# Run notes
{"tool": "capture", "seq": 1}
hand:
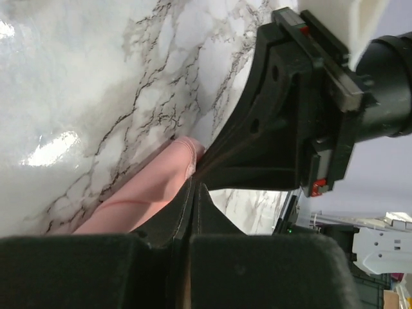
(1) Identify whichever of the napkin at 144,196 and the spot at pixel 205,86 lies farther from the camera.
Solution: The spot at pixel 205,86
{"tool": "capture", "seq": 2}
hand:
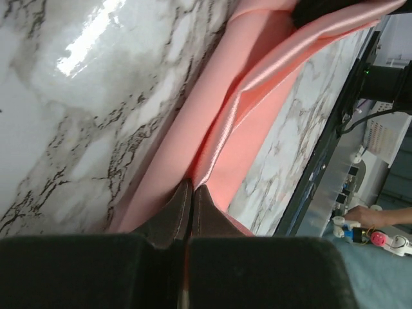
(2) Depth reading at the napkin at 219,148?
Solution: 0.138 meters
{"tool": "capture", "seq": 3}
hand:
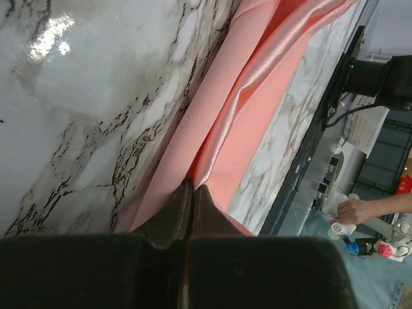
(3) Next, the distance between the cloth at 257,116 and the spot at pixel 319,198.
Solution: 0.846 meters
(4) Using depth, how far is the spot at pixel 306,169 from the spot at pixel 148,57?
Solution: 0.480 meters
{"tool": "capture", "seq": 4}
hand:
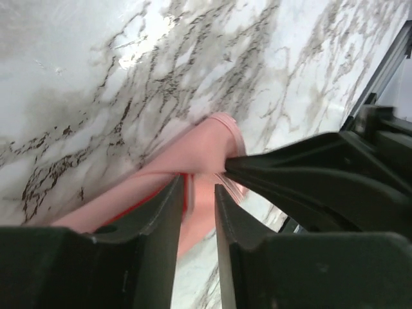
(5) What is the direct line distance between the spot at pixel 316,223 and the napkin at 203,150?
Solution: 0.079 meters
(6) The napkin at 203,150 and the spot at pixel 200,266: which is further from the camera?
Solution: The spot at pixel 200,266
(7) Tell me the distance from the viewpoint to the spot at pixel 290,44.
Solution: 0.237 meters
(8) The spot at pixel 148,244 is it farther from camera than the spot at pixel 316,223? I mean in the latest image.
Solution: No
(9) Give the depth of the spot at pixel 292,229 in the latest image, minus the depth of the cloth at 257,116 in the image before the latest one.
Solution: 0.243 meters
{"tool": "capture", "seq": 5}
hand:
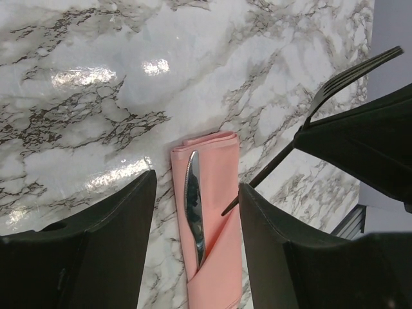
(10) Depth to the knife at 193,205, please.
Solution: 0.273 meters
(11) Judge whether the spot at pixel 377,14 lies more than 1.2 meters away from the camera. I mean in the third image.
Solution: No
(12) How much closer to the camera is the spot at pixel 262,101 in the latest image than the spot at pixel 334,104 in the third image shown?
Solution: 0.140 meters
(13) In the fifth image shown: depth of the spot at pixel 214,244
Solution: 0.305 meters
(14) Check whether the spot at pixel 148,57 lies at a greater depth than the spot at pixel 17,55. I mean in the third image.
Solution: Yes
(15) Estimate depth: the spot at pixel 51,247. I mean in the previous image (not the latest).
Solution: 0.034 meters
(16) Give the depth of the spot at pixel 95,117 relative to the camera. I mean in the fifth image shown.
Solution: 0.205 meters
